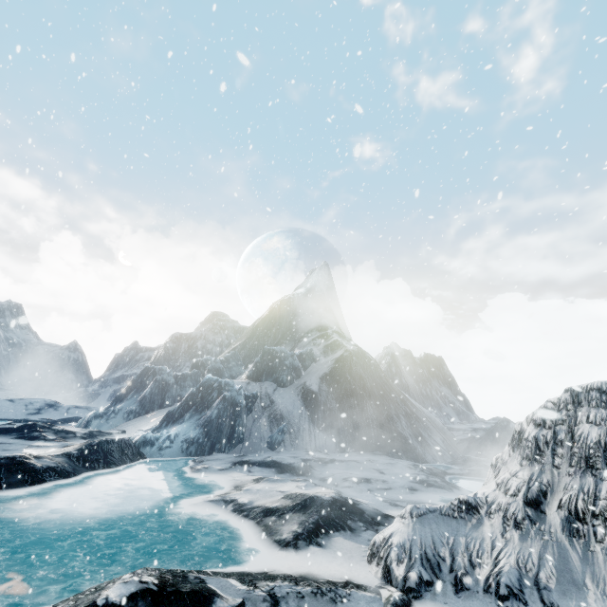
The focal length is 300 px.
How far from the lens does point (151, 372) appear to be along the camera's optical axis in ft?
124

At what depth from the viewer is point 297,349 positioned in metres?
41.4

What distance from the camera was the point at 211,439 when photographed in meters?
22.8

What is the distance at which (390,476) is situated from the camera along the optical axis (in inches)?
690

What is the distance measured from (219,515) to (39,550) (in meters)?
4.76

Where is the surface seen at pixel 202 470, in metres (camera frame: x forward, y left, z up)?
(16.50, 5.49, -9.10)

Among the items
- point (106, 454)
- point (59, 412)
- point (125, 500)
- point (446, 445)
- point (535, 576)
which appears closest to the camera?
point (535, 576)

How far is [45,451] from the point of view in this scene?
17.1 m

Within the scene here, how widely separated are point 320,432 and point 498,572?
68.2 ft

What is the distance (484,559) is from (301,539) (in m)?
4.44

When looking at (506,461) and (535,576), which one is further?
(506,461)

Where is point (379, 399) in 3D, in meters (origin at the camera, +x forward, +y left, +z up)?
(30.08, -7.57, -9.54)

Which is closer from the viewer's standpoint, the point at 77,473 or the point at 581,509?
the point at 581,509

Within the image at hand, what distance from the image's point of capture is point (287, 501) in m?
10.7

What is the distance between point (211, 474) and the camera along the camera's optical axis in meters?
16.0

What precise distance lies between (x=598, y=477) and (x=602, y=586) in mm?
2244

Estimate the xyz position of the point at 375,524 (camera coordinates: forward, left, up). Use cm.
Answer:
(946, -223, -687)

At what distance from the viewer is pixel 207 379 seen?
92.2 ft

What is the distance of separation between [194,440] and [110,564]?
1581 cm

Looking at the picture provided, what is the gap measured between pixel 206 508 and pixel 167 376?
29.7 meters

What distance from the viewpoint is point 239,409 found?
1017 inches

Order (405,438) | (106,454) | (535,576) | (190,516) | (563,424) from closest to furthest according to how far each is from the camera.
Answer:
1. (535,576)
2. (563,424)
3. (190,516)
4. (106,454)
5. (405,438)

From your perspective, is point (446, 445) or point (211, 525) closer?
point (211, 525)
